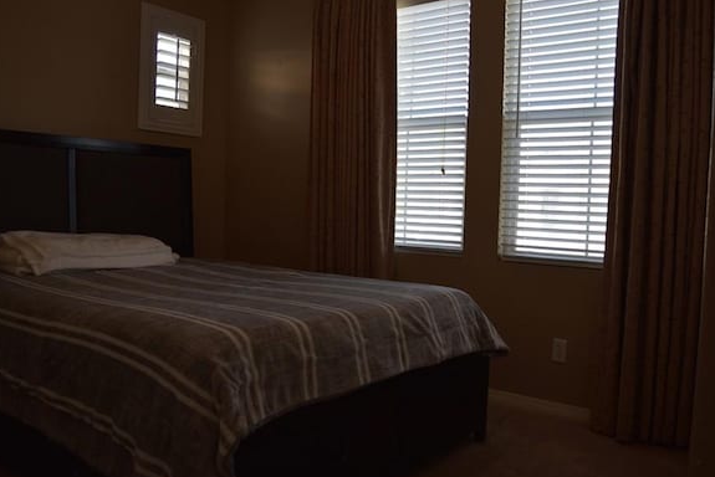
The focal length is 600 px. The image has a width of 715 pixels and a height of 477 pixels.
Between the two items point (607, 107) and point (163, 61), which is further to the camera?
point (163, 61)

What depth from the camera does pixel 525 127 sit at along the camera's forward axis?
10.2 ft

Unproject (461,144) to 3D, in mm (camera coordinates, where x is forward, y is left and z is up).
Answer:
(3320, -579, 520)

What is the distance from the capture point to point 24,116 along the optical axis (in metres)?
3.17

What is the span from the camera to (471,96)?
10.7 feet

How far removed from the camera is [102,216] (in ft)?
11.1

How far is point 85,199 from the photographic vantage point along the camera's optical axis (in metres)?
3.31

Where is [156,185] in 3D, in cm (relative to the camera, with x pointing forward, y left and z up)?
(366, 124, 33)

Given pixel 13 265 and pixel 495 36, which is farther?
pixel 495 36

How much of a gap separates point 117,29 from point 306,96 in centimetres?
121

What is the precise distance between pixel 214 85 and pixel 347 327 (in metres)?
2.84

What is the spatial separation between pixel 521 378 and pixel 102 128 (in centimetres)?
280

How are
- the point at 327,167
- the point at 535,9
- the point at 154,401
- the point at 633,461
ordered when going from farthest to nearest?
1. the point at 327,167
2. the point at 535,9
3. the point at 633,461
4. the point at 154,401

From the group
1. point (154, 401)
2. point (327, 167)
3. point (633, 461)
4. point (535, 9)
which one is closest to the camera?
point (154, 401)

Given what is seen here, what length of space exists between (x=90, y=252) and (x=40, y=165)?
674 millimetres

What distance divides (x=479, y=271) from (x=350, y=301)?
1322 mm

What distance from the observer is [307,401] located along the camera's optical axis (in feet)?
5.62

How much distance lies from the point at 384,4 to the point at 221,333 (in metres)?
2.47

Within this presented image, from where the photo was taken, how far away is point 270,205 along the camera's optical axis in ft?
13.5

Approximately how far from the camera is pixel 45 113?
10.7 feet

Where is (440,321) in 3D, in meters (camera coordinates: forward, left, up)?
(2.32, -0.32, -0.32)

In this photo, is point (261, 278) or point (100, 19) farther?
point (100, 19)

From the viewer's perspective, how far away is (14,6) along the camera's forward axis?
122 inches
